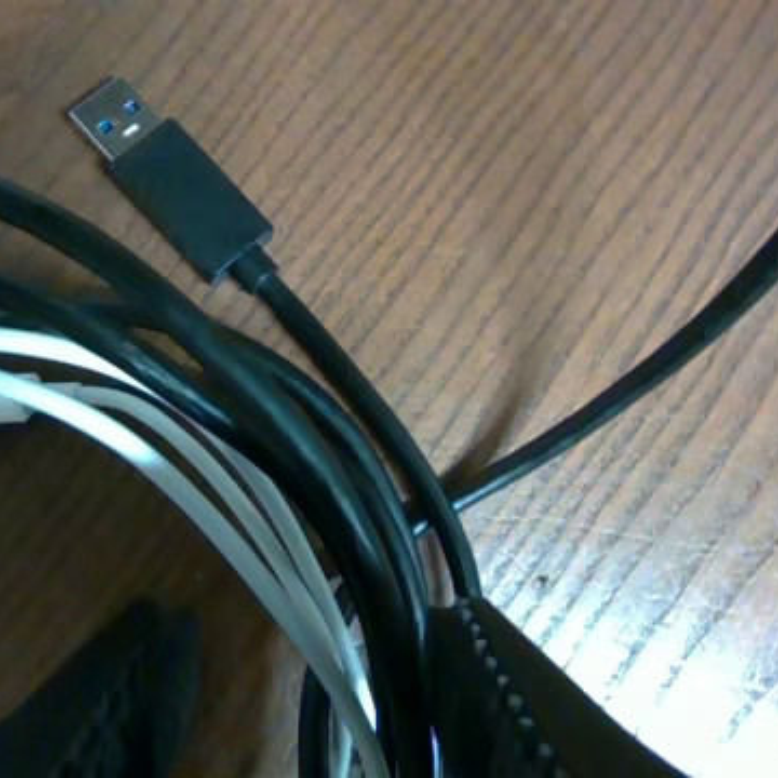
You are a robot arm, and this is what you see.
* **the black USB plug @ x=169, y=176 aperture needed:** 1.6 centimetres
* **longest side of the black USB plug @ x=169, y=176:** 4.7 centimetres
